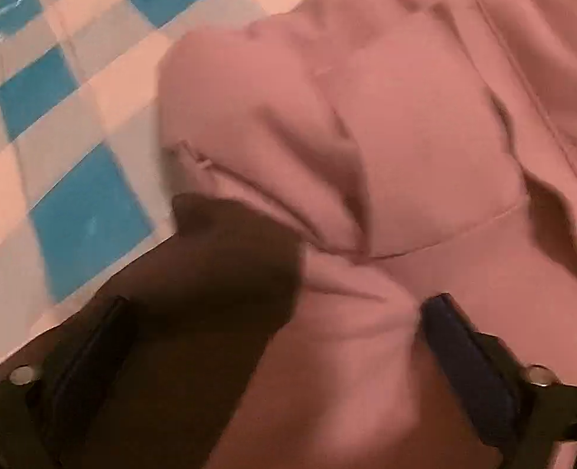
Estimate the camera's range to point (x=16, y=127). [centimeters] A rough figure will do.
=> 16
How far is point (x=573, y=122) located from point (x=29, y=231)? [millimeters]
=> 240
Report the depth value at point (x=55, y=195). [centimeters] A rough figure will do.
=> 15
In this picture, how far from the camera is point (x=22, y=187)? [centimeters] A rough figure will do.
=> 15
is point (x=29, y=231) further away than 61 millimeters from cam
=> Yes
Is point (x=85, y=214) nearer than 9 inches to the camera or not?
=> Yes
